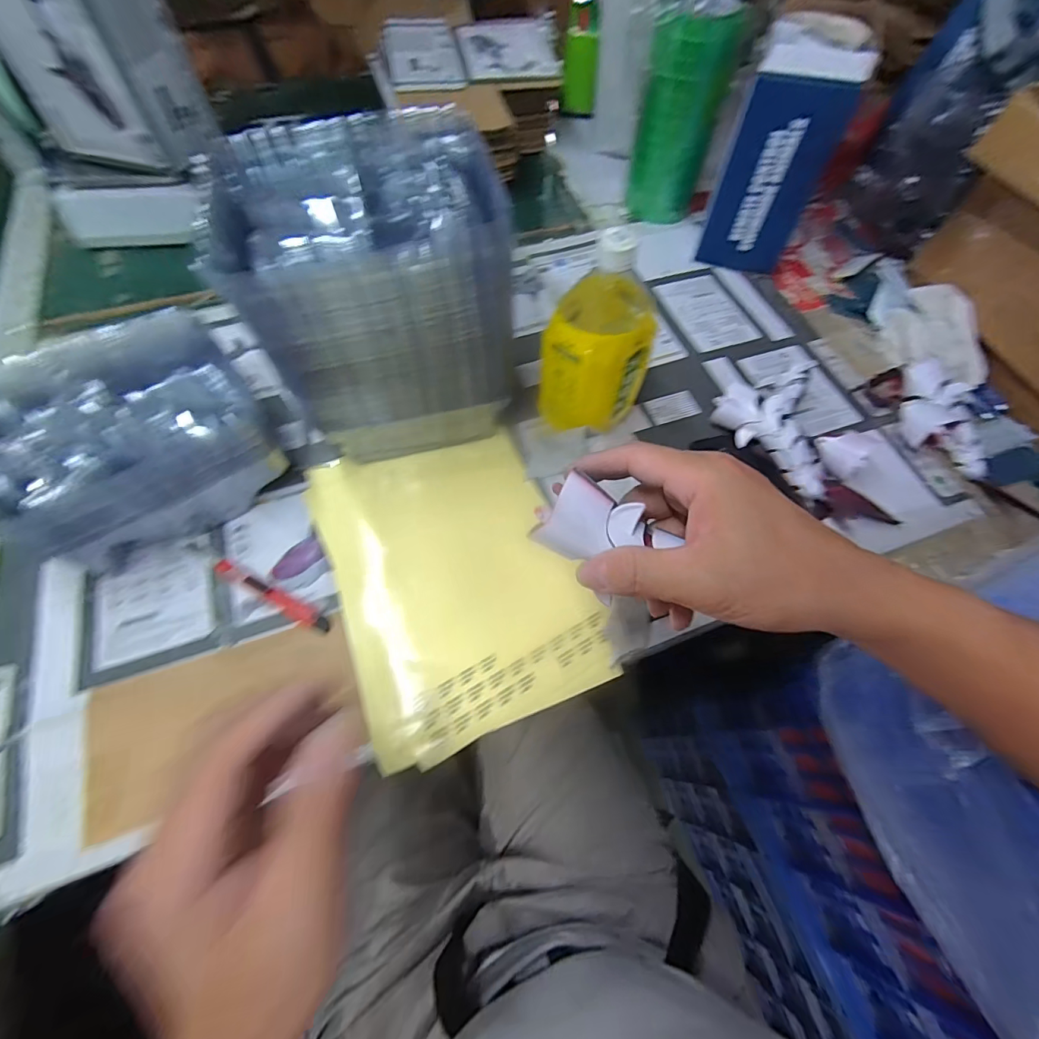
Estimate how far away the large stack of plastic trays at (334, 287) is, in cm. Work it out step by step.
Opposite edges: (359, 114), (359, 463)
Physical span ≈ 31.9 cm
Apparent span = 463 - 114 = 349 px
Focal length ≈ 450 px
Depth = focal length · physical span / apparent span = 450 · 31.9 / 349 = 41.1 cm
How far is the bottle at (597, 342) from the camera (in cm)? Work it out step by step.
Opposite edges: (620, 226), (577, 430)
Physical span ≈ 19.5 cm
Apparent span = √((620 - 577)² + (430 - 226)²) = 208 px
Depth = focal length · physical span / apparent span = 450 · 19.5 / 208 = 42.2 cm
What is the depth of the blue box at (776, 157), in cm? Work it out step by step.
Opposite edges: (837, 15), (735, 270)
Physical span ≈ 34.9 cm
Apparent span = √((837 - 735)² + (270 - 15)²) = 275 px
Depth = focal length · physical span / apparent span = 450 · 34.9 / 275 = 57.1 cm
